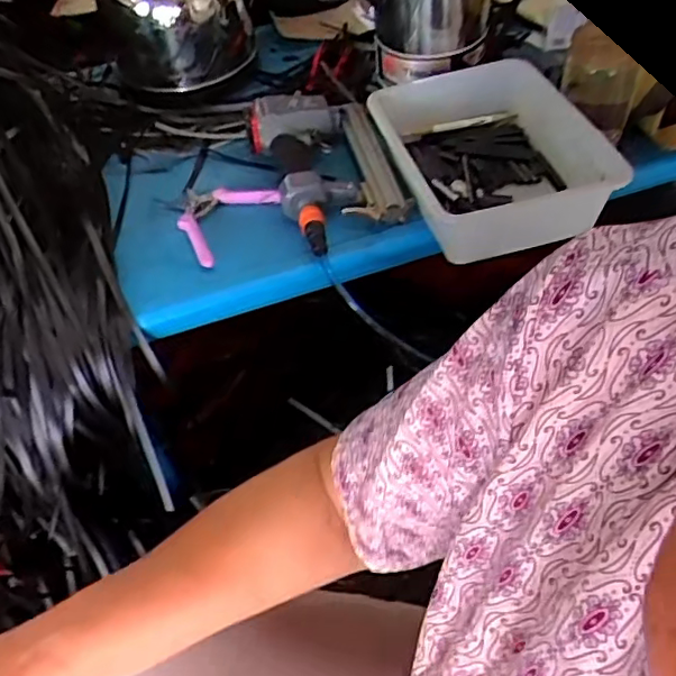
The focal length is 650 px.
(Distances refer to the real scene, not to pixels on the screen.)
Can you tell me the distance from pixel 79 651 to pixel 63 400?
40.3 cm

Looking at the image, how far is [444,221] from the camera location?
641 millimetres

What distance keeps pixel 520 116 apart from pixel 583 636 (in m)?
0.724

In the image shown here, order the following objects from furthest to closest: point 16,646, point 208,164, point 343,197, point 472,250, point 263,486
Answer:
point 208,164
point 343,197
point 472,250
point 263,486
point 16,646

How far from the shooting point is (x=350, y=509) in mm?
396

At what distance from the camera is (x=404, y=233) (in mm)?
729

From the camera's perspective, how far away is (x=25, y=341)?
67.4cm

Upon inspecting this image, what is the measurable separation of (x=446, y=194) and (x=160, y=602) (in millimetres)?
552

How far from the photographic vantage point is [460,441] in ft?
1.008

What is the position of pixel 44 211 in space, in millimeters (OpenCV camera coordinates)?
(-325, -140, 720)

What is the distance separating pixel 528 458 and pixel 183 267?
1.745ft

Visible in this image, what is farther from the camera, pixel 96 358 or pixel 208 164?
pixel 208 164

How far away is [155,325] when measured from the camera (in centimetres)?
69.7

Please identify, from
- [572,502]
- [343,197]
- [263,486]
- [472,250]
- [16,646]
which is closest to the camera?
[572,502]

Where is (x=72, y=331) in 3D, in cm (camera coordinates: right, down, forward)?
(-28.2, -0.7, 69.3)

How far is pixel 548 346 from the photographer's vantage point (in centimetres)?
26.4

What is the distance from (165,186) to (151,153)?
7.9 centimetres

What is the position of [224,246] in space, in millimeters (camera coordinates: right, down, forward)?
(-129, -104, 740)

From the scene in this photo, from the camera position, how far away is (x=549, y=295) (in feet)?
0.856

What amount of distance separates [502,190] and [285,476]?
0.485 m

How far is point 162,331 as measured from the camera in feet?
2.318

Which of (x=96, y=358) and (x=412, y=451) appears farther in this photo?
(x=96, y=358)

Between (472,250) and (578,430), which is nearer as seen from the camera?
(578,430)
